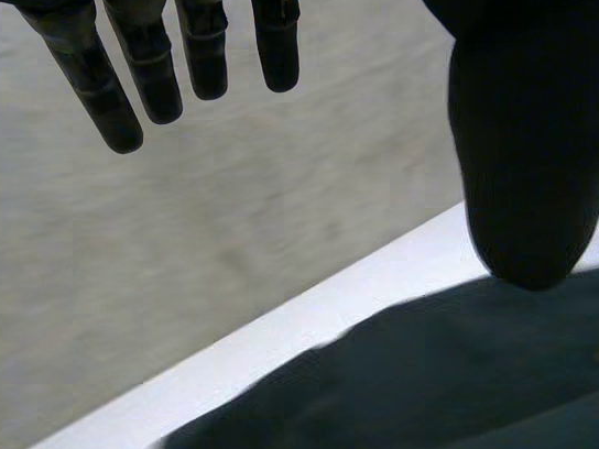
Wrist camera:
If I'm looking through this camera, how far away is the dark garment located at (427, 403)? Tell me briefly.
Answer: I'd estimate 0.330 metres.
Check if the surface at (521, 343) is closer to camera than the surface at (231, 117). (Y/N)
Answer: Y
Can you tell how far the surface at (52, 122) is from the camera? Tell me briefly.
Answer: Roughly 0.577 metres from the viewpoint.
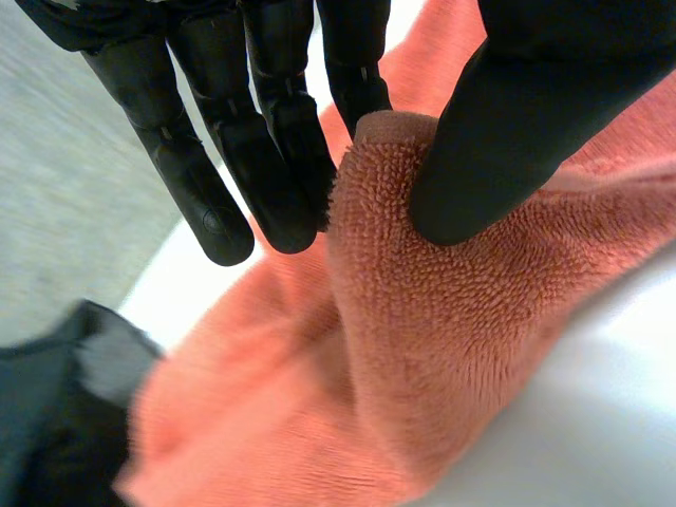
If I'm looking through this camera, how far away is the surface at (83, 310)? Tell me briefly.
Answer: I'd estimate 0.387 metres.
Check if the surface at (17, 310) is closer to camera than the surface at (82, 392). (Y/N)
Answer: N
Can you tell how far the surface at (91, 145) is from the camera? Tell me briefly.
Answer: Roughly 0.567 metres from the viewpoint.
